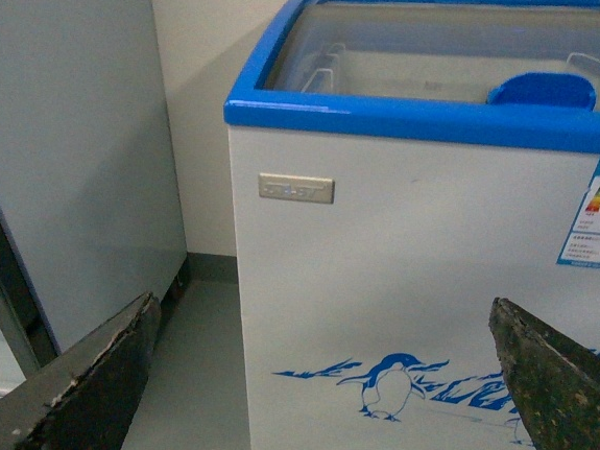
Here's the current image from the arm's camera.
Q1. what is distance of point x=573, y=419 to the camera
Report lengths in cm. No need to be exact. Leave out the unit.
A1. 8

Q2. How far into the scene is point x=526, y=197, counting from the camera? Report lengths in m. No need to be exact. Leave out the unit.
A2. 0.35

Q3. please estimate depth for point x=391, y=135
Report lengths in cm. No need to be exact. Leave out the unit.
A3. 34

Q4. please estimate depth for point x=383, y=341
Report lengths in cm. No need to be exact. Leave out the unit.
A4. 47

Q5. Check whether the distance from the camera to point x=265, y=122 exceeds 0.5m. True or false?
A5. False.

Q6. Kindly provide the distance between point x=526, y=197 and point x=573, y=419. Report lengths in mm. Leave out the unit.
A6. 315

